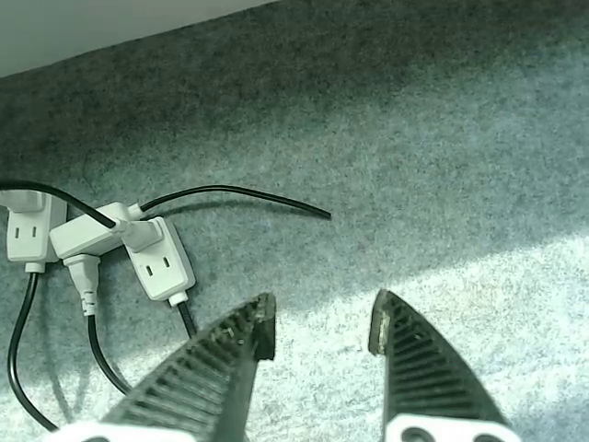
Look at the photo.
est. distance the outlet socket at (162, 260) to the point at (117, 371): 3 in
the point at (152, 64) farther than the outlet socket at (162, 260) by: 2 in
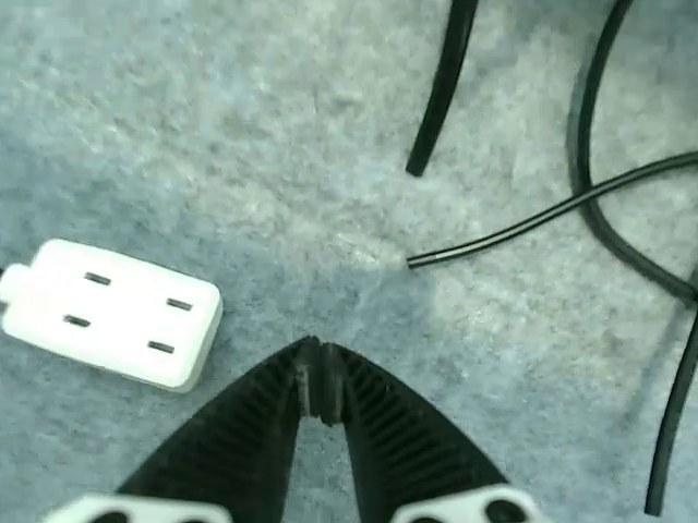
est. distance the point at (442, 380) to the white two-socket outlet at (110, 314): 4 in
